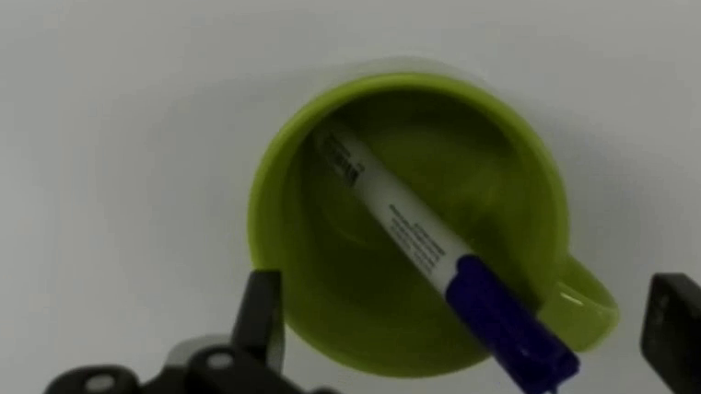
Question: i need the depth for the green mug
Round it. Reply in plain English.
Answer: Approximately 9 inches.

